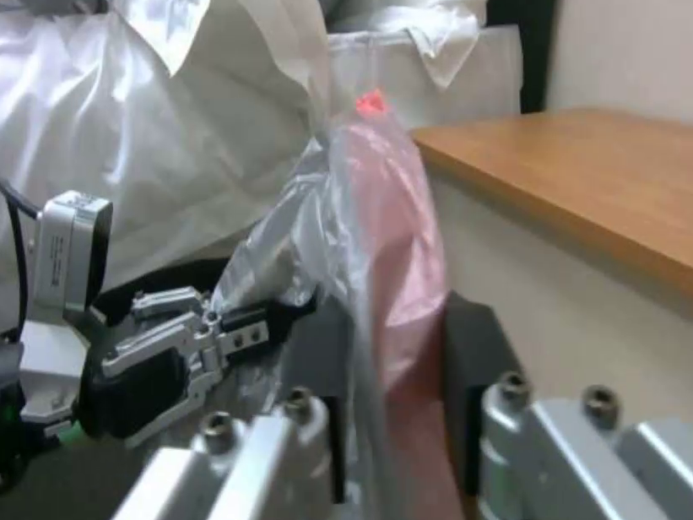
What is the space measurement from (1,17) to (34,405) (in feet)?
1.230

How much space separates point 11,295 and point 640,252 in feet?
1.796

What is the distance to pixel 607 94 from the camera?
60.8cm

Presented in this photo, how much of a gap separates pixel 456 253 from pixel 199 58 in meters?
0.317

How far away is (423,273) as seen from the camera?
0.115 m

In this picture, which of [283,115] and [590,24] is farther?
[590,24]

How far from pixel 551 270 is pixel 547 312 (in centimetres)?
3.0

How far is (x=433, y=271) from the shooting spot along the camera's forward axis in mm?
116

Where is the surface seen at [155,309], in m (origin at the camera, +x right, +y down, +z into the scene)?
(-0.114, 0.022, 0.246)

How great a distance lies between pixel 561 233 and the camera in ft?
1.051

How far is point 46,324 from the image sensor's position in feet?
0.698

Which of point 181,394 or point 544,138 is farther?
point 544,138

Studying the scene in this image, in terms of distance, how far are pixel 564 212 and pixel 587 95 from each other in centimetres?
44.5

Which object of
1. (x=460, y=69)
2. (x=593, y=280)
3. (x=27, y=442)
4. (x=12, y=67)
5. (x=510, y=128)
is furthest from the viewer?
(x=460, y=69)

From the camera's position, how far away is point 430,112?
60.4cm

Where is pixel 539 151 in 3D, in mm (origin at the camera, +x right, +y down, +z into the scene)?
(203, -85, 424)

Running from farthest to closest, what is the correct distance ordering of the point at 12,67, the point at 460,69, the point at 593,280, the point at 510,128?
the point at 460,69, the point at 510,128, the point at 12,67, the point at 593,280

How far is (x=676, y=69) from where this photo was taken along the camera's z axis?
52.0 centimetres

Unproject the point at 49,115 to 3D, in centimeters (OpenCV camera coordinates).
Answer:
(-28.7, -10.5, 40.1)

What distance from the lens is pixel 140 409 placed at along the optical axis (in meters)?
0.220

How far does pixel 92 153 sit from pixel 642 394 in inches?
20.07

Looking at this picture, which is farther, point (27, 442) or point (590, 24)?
point (590, 24)

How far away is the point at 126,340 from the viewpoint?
22.4cm
